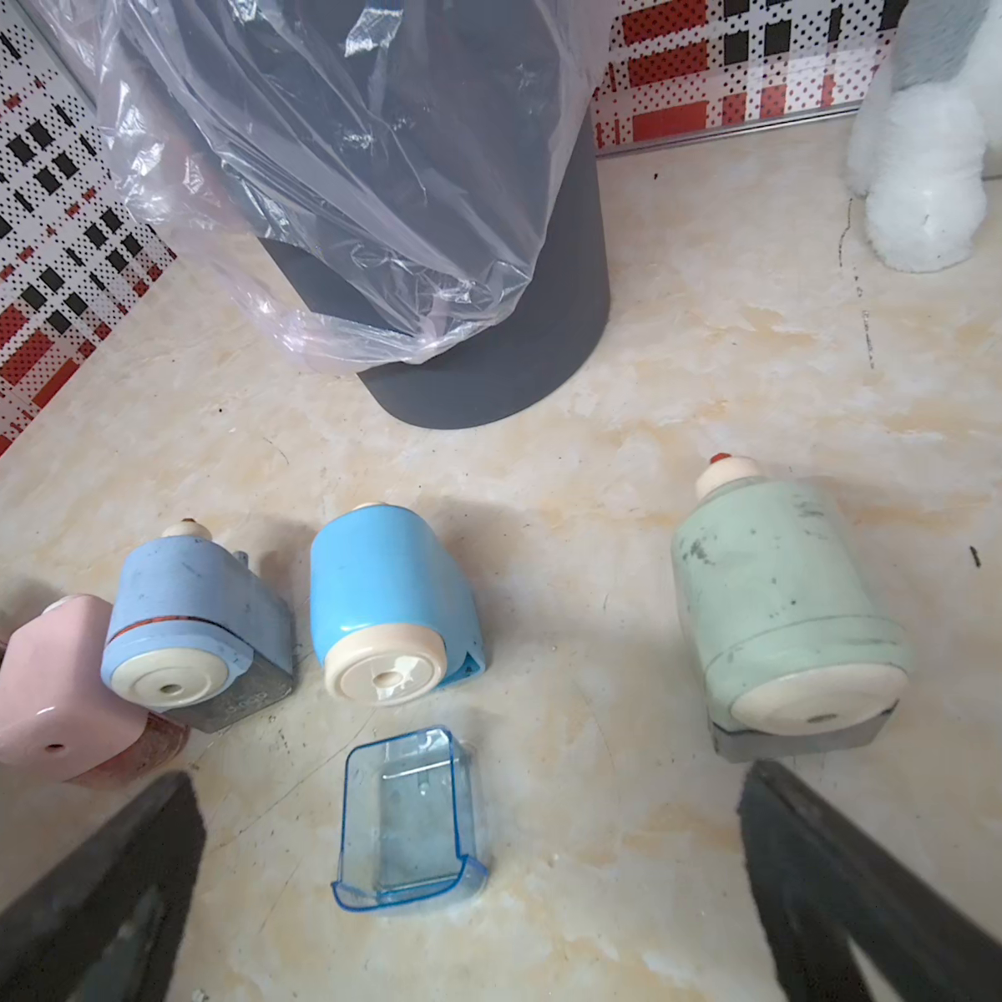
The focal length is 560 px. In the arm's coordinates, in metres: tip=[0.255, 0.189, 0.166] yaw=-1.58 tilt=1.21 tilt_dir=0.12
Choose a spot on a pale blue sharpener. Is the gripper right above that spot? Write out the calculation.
Pale blue sharpener: at (388, 596)
Spot straight below the gripper: (614, 928)
Error right in the picture: about -0.059 m
Error up in the picture: about 0.093 m
Picture right, in the arm's axes = (cos(yaw), sin(yaw)) = (cos(-1.58), sin(-1.58)) = (-0.009, -1.000)
Picture up, in the arm's axes = (-sin(yaw), cos(yaw)) = (1.000, -0.009)
Move = error right * picture right + error up * picture up = -0.059 * (-0.009, -1.000) + 0.093 * (1.000, -0.009) = (0.094, 0.058) m
Goal = tip + move = (0.255, 0.189) + (0.094, 0.058) = (0.349, 0.247) m
Distance to move = sqrt(0.094^2 + 0.058^2) = 0.110 m
Lined up (within 0.02 m)? 0.110 >= 0.02, so no
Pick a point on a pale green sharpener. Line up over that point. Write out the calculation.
Pale green sharpener: at (801, 652)
Spot straight below the gripper: (614, 928)
Error right in the picture: about 0.074 m
Error up in the picture: about 0.048 m
Picture right, in the arm's axes = (cos(yaw), sin(yaw)) = (cos(-1.58), sin(-1.58)) = (-0.009, -1.000)
Picture up, in the arm's axes = (-sin(yaw), cos(yaw)) = (1.000, -0.009)
Move = error right * picture right + error up * picture up = 0.074 * (-0.009, -1.000) + 0.048 * (1.000, -0.009) = (0.047, -0.074) m
Goal = tip + move = (0.255, 0.189) + (0.047, -0.074) = (0.302, 0.115) m
Distance to move = sqrt(0.047^2 + (-0.074)^2) = 0.088 m
Already lined up (within 0.02 m)? 0.088 >= 0.02, so no
